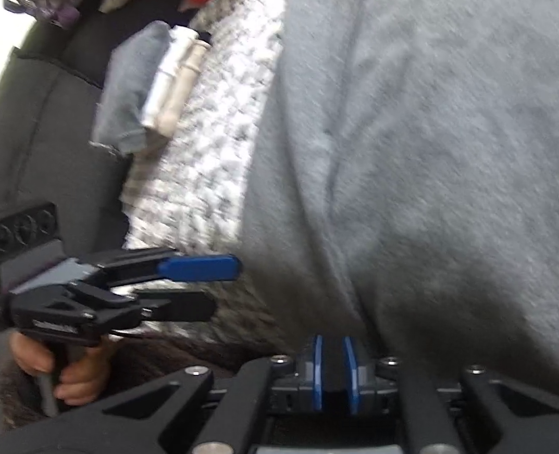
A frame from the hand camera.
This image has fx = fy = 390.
Q: Of point x=34, y=179 and point x=504, y=281, which is a longer way from the camera? Return JSON.
A: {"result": "point x=34, y=179"}
Q: is point x=496, y=349 nearer to camera compared to point x=473, y=100
Return JSON.
A: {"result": true}
Q: Is the separation between point x=260, y=98 and the camera under 100 mm? Return JSON.
A: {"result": false}
Q: what depth is point x=499, y=277 at
Answer in mm. No need to be exact. Return JSON.
A: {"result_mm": 106}
Q: distance camera point x=535, y=142
Answer in mm. No need to be exact. Return JSON.
A: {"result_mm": 108}
Q: Please estimate how far point x=496, y=349 lies from point x=504, y=281. Answer in mm. No need to be exact. Return JSON.
A: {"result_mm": 24}
Q: Estimate the distance that separates point x=535, y=142 and point x=499, y=277. Answer in mm. No need to be exact. Return JSON.
A: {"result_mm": 49}
